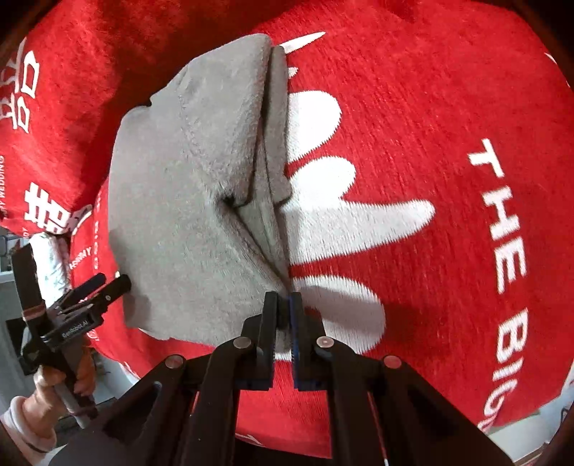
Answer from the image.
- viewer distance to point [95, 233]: 39.4 centimeters
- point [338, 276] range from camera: 12.7 centimeters
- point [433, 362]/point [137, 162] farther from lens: Point [137, 162]
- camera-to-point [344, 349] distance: 7.3 centimeters
